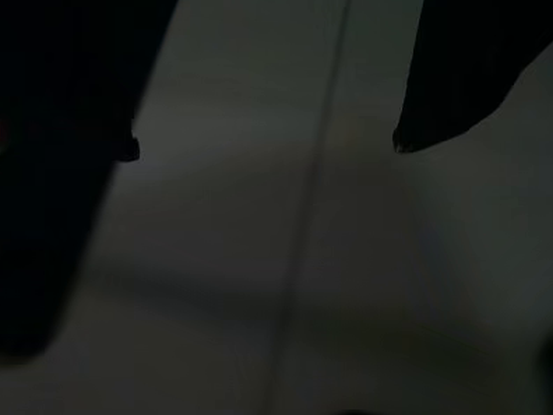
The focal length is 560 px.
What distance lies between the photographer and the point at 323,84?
2.494 feet

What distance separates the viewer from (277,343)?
1.948 feet

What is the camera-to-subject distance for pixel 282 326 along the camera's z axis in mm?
602

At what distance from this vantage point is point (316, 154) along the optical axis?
2.309 ft
